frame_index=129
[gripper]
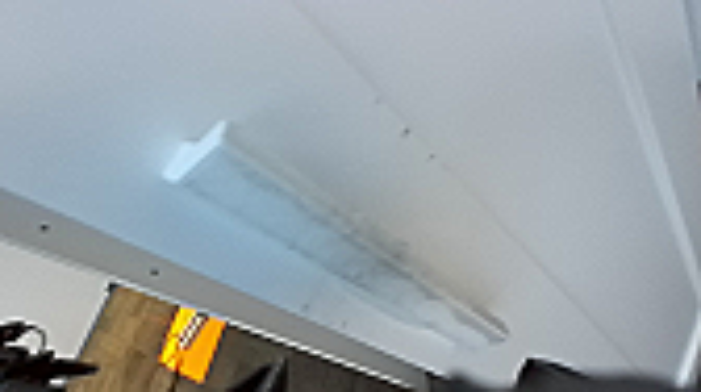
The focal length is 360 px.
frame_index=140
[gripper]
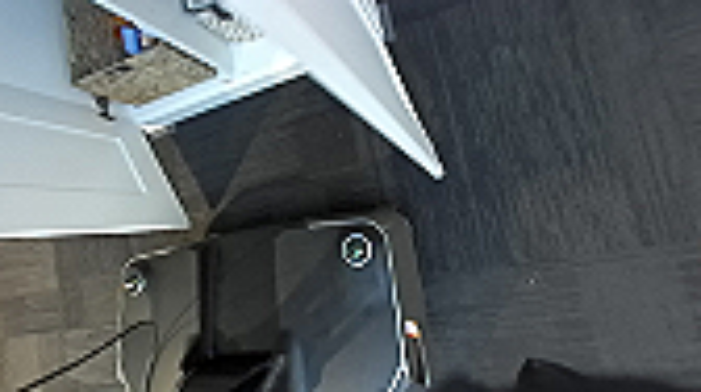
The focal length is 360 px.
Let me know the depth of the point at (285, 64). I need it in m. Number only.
0.94
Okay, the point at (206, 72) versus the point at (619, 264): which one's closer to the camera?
point at (619, 264)
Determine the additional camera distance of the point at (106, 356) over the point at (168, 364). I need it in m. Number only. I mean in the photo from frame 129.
0.65
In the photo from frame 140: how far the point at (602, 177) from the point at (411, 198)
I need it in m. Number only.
0.40
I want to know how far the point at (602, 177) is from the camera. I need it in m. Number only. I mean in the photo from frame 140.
0.74
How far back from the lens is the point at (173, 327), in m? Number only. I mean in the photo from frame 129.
2.38
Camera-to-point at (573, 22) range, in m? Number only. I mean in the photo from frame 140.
0.76
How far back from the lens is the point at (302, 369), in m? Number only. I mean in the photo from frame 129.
1.50
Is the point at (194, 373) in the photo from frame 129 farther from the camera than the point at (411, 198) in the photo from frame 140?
Yes.
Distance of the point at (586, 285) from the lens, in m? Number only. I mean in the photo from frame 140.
0.75
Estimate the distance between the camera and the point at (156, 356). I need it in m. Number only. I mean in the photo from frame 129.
2.33
